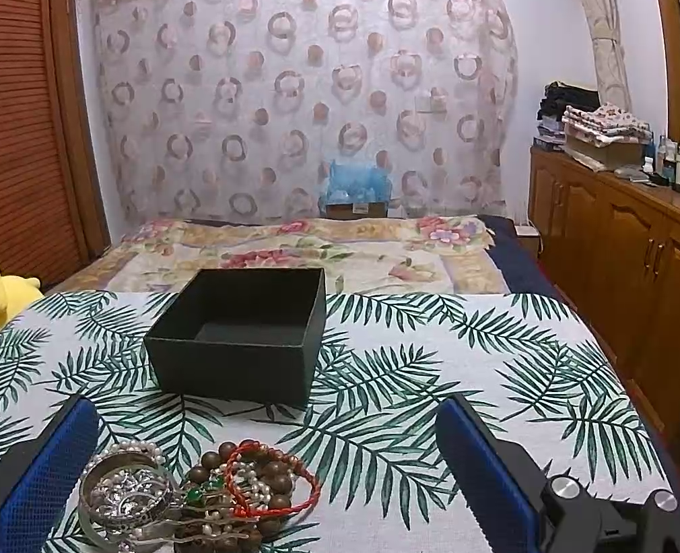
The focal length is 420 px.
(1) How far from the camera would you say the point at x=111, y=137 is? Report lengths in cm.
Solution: Roughly 207.9 cm.
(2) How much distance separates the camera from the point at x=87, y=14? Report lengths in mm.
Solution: Roughly 1749 mm.
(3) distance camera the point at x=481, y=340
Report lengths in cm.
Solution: Roughly 37.5 cm.
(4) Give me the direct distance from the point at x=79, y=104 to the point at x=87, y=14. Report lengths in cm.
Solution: Roughly 59.3 cm.
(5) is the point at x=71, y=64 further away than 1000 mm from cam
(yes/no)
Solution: Yes.
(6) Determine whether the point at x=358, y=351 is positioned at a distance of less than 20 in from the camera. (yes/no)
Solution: Yes.
